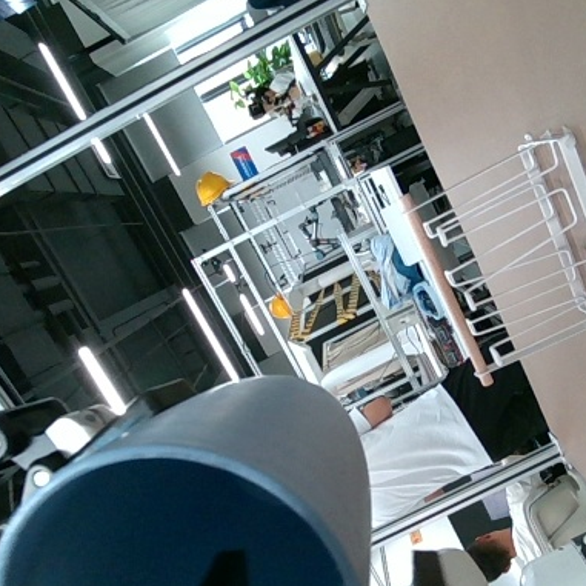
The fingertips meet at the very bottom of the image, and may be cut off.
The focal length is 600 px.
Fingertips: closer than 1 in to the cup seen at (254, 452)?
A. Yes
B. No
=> B
